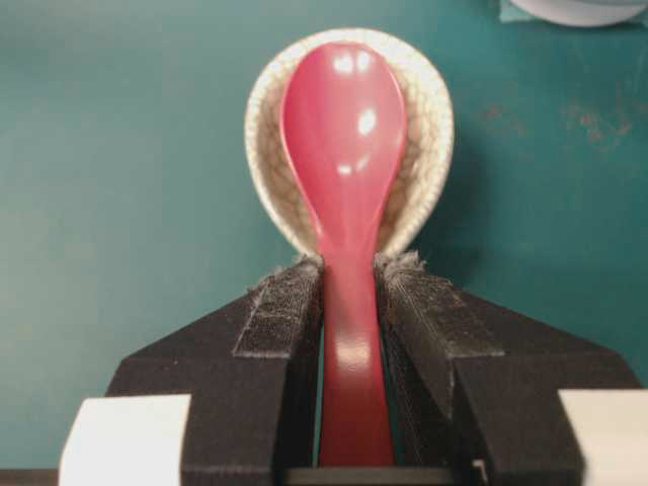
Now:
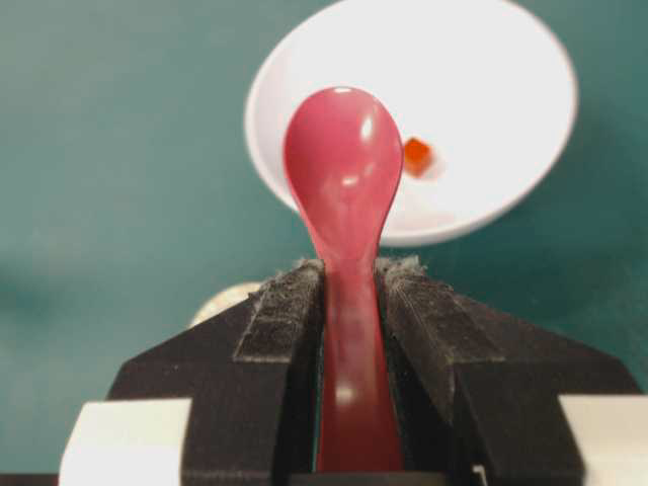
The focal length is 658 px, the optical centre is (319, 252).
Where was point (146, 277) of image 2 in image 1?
[195, 40]
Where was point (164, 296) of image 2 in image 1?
[219, 64]
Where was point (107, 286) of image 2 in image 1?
[139, 43]
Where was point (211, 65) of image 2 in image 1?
out of view
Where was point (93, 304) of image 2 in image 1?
[115, 61]
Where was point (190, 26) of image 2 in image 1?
out of view
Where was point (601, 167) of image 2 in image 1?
out of view
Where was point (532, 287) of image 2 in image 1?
out of view
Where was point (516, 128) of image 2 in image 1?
out of view
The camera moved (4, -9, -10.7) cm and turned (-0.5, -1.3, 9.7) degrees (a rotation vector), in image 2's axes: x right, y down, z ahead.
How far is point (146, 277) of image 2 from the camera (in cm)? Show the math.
Same point in image 1: (195, 40)
Lens distortion: small
With the camera's turn undone = (195, 40) rotated by (0.5, 1.3, -9.7) degrees = (176, 57)
Parallax in y = 57 − 277 = -220 px
Pixels from centre = 57 − 252 = -195 px
Depth = (focal length × move down − pixels from centre × move ahead) / parallax = (658 × (-9) − (-195) × (-10.7)) / (-220) = (-5922 − 2086.5) / (-220) = -8008.5 / (-220) = 36.4 cm
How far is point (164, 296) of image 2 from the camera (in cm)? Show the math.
Same point in image 1: (219, 64)
Lens distortion: small
With the camera's turn undone = (219, 64) rotated by (0.5, 1.3, -9.7) degrees = (203, 77)
Parallax in y = 77 − 296 = -219 px
Pixels from centre = 77 − 252 = -175 px
Depth = (focal length × move down − pixels from centre × move ahead) / parallax = (658 × (-9) − (-175) × (-10.7)) / (-219) = (-5922 − 1872.5) / (-219) = -7794.5 / (-219) = 35.6 cm
